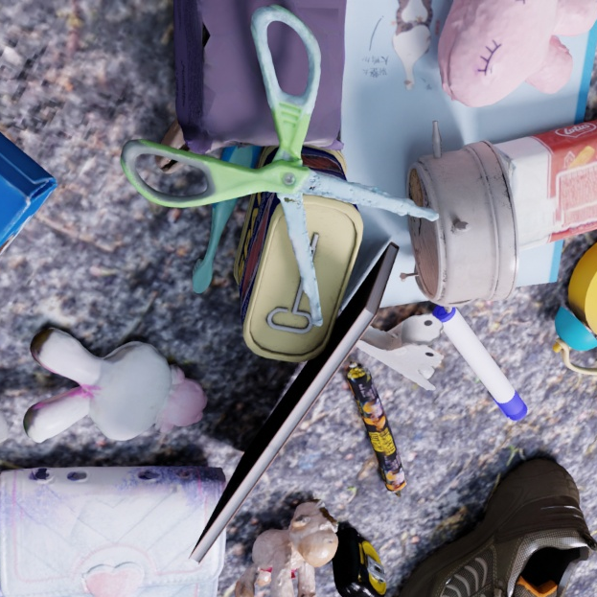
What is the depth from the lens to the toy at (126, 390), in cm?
59.6
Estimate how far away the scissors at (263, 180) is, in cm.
46.6
